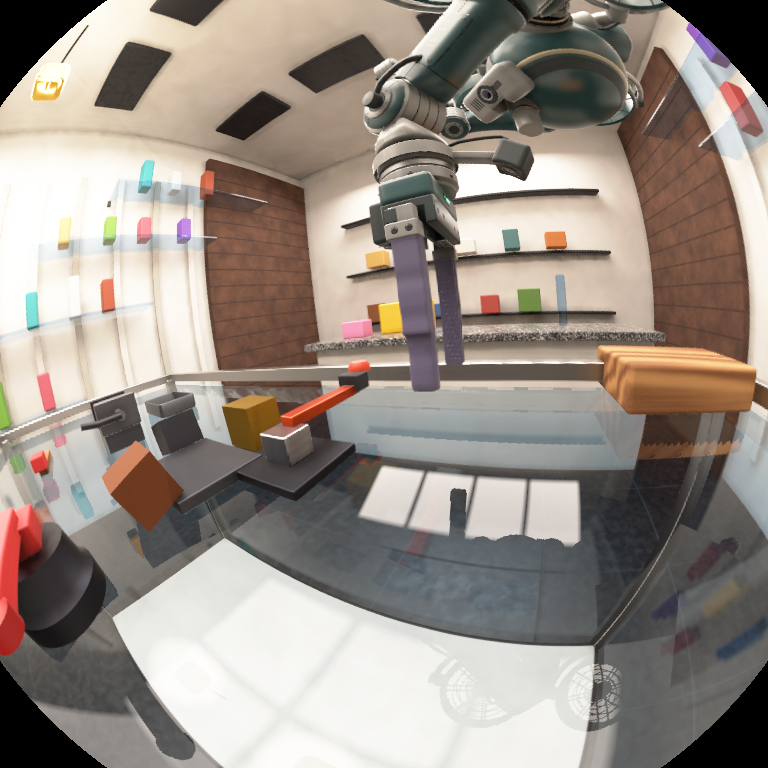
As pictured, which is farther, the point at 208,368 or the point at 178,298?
the point at 208,368

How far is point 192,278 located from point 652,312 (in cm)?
415.7

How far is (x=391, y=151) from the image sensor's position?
16.0 centimetres

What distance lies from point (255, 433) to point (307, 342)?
3.144 m

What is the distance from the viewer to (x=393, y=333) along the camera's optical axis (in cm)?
201.7

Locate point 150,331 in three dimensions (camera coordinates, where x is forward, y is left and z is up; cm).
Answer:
(166.3, 180.4, 40.6)

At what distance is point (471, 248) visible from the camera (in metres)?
2.200

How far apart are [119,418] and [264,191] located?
10.529ft

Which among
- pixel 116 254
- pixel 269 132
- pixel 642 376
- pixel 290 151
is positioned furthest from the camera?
pixel 290 151

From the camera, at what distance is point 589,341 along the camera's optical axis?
123.6 centimetres

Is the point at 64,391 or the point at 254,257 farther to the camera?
the point at 254,257

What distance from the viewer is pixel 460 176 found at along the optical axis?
224.3cm

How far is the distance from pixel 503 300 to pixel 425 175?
2.623 metres

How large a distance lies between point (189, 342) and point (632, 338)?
3.060 meters

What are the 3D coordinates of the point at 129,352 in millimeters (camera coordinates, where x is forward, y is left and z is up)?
(1510, 1881, 233)

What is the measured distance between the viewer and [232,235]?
220.5 cm

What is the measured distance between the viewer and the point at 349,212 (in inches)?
112.34

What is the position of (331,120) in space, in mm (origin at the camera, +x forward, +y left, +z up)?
(1841, 494, 2478)

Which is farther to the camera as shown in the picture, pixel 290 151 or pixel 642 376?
pixel 290 151

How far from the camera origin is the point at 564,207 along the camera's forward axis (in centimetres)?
191.4

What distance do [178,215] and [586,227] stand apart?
363.7 cm

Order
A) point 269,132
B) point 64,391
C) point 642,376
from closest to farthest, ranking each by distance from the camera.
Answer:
point 642,376, point 64,391, point 269,132

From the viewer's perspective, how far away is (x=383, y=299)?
9.767 feet
